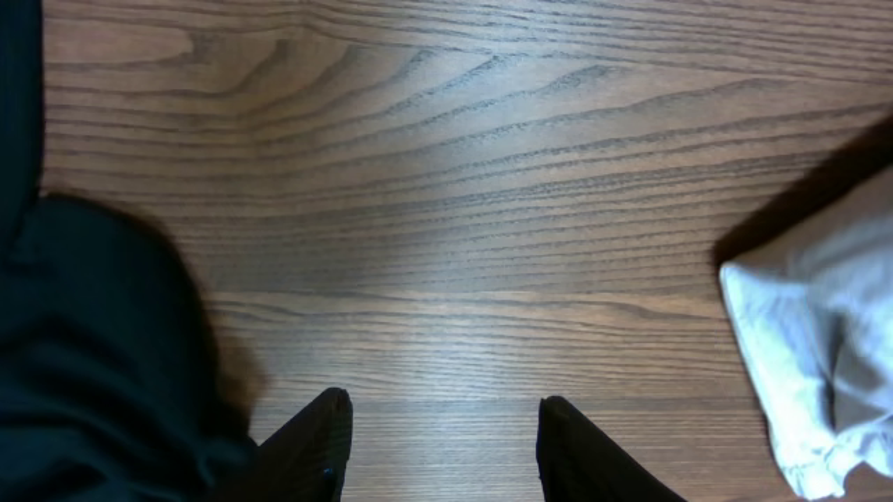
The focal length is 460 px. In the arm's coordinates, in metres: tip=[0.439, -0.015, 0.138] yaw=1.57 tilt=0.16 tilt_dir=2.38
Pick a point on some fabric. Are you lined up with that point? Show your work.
Fabric: at (807, 286)
Spot straight below the gripper: (415, 223)
Gap right in the image ≈ 0.215 m
Gap up in the image ≈ -0.036 m
Image right, in the arm's axes = (cos(yaw), sin(yaw)) = (cos(1.57), sin(1.57)) = (0.001, 1.000)
Image up, in the arm's axes = (-sin(yaw), cos(yaw)) = (-1.000, 0.001)
Move = gap right × image right + gap up × image up = 0.215 × (0.001, 1.000) + (-0.036) × (-1.000, 0.001) = (0.036, 0.215) m
New position = tip + move = (0.439, -0.015) + (0.036, 0.215) = (0.475, 0.200) m
Length of the move = √(0.036² + 0.215²) = 0.218 m
Lined up (within 0.02 m)? 0.218 ≥ 0.02, so no
